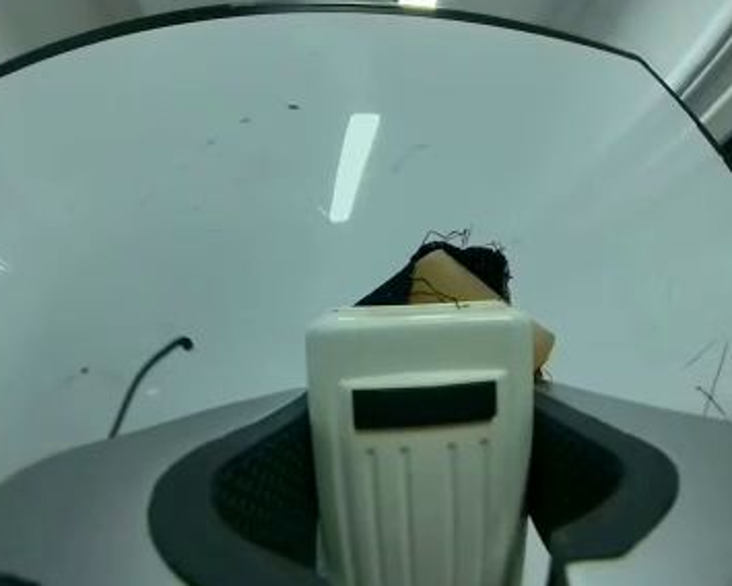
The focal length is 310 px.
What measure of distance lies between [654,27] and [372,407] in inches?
91.97

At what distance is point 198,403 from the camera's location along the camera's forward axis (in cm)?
10.5

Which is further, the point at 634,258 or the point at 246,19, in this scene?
the point at 246,19

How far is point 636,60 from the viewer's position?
0.308 m

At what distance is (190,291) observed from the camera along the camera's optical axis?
118 millimetres

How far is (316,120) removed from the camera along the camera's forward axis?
155 mm

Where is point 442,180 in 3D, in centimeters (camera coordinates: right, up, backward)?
(3.9, 5.8, -15.1)

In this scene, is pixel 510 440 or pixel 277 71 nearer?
pixel 510 440

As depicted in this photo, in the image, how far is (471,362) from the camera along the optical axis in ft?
0.271

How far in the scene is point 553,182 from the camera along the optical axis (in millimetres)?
164

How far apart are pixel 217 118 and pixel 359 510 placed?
187 mm

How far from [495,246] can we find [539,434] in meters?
0.089

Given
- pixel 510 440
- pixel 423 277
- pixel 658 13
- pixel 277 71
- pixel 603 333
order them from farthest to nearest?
pixel 658 13 → pixel 277 71 → pixel 603 333 → pixel 423 277 → pixel 510 440

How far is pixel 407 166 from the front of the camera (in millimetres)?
152

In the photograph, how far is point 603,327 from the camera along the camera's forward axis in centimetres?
13.3

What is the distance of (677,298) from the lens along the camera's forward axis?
0.482 ft

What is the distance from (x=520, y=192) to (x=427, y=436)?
5.51 inches

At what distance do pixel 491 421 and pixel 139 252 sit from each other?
0.146m

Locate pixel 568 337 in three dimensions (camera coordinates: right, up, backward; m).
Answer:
(0.094, -0.024, -0.130)

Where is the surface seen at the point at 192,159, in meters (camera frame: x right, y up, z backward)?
(-0.088, 0.063, -0.137)

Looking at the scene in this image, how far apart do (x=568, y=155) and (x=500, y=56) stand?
12.5cm

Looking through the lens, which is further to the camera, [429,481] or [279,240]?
[279,240]

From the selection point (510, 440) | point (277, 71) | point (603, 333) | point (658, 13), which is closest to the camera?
point (510, 440)
